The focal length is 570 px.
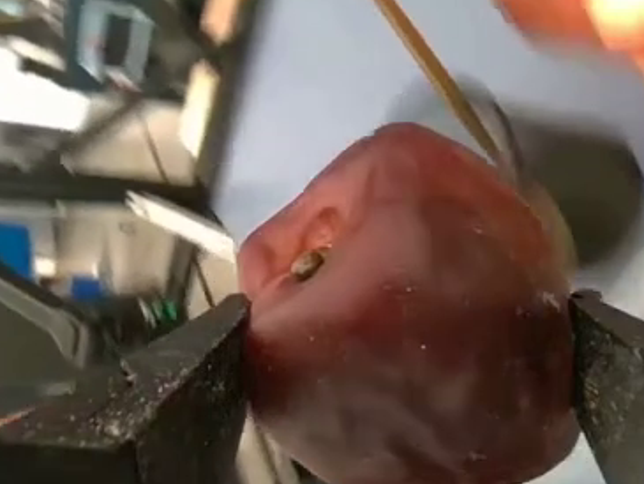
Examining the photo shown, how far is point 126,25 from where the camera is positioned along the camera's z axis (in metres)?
2.40

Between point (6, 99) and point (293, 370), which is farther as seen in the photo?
point (6, 99)

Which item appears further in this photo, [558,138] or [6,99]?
[6,99]

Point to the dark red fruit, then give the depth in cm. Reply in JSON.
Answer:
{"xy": [397, 320], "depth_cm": 8.7}

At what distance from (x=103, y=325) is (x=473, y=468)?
76.5 cm

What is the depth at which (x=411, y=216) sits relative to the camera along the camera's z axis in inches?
3.61

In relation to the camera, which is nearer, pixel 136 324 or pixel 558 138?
pixel 558 138

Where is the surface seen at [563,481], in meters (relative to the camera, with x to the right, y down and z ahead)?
(0.128, 0.126, 0.297)

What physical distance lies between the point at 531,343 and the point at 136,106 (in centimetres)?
64.4

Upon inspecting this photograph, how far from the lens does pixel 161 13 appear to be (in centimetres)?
250.3

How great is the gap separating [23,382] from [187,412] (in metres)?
0.72

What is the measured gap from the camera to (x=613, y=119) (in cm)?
28.3

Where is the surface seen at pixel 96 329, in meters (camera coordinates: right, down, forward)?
(-0.301, 0.116, 0.778)

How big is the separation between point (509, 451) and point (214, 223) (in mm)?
663

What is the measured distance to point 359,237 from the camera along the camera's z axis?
0.09m

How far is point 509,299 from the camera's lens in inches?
3.53

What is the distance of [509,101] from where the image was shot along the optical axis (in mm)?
344

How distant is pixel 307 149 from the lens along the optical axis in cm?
54.8
